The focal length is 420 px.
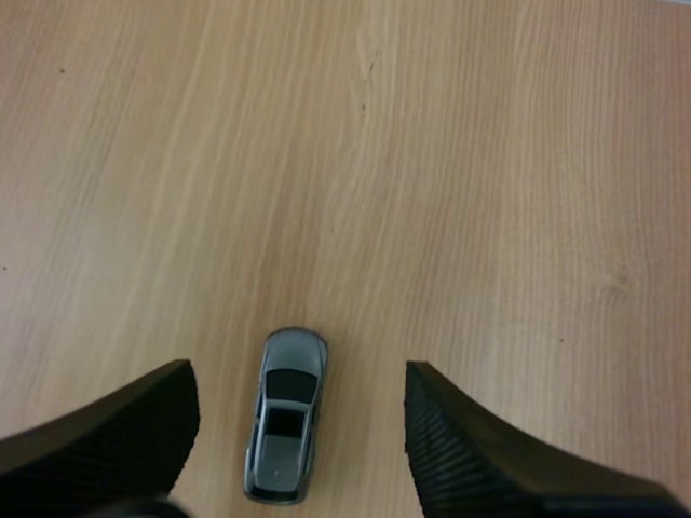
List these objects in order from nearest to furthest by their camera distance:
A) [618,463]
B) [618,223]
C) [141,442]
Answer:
[141,442] < [618,463] < [618,223]

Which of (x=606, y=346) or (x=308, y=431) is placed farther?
(x=606, y=346)

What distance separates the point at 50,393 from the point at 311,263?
123 mm

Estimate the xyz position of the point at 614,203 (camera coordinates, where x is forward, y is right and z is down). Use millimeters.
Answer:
(202, 130, -29)

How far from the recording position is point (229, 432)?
6.89 inches

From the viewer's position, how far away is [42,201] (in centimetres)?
19.0

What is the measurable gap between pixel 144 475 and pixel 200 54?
19.3cm

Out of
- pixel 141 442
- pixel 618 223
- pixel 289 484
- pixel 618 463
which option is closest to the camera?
pixel 141 442

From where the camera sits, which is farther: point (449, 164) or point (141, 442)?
point (449, 164)

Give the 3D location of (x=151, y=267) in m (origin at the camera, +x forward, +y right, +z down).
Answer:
(0.186, -0.088, 0.002)

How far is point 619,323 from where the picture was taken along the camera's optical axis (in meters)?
0.191

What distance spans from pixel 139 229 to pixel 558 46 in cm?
22.9

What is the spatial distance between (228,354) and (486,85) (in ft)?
0.593

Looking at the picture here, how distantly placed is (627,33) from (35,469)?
29.4cm

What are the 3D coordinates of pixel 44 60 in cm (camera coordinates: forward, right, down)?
(20.3, -14.9, -9.9)

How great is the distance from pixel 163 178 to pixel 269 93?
0.066 metres

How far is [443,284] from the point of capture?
191 mm

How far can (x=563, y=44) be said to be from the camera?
0.218 m

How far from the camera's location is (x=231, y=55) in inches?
8.20

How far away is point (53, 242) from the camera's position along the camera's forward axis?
18.7 centimetres

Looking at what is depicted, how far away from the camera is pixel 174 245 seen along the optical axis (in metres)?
0.189

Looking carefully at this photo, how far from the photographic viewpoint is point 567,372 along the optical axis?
7.31 inches

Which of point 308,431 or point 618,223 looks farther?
point 618,223
